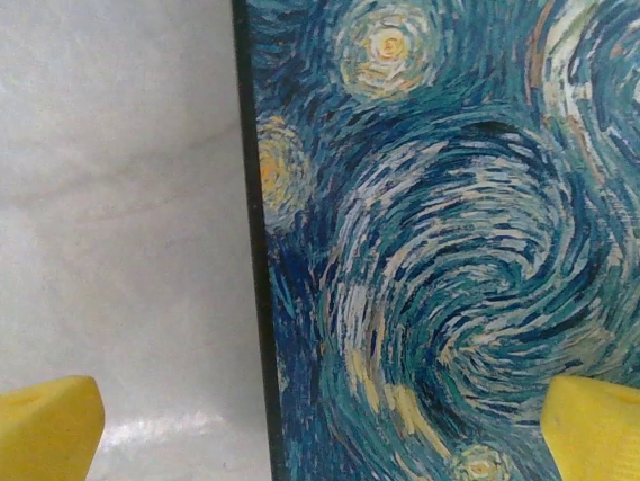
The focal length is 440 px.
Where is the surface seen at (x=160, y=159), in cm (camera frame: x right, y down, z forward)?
(-5.5, -2.8, 15.2)

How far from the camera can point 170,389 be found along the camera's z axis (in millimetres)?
168

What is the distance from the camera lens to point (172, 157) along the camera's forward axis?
15.3cm

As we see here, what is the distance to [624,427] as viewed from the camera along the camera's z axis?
0.071 meters

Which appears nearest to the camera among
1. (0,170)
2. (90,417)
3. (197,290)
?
(90,417)

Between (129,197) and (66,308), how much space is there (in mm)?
43

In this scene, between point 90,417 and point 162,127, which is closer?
point 90,417

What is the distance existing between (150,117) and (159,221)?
0.117 feet

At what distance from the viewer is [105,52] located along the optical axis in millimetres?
140

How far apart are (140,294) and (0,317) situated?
0.043m

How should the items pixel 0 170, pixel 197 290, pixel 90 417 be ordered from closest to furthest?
pixel 90 417 → pixel 0 170 → pixel 197 290

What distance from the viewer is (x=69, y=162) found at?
0.467 feet

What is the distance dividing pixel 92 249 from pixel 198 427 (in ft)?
0.264

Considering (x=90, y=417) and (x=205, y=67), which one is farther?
(x=205, y=67)

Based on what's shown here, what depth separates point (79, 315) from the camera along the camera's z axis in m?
0.152

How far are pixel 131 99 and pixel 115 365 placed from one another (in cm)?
9.4

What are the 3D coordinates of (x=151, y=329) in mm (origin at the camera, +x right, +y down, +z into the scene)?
(-62, 32, 161)

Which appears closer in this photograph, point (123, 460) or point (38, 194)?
point (38, 194)

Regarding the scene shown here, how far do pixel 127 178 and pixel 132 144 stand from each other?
0.012 metres

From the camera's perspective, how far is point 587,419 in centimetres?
8.0

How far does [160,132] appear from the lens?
151mm

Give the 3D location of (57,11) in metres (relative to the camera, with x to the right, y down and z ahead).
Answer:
(-0.081, -0.071, 0.134)

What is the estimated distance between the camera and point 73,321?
0.152 m
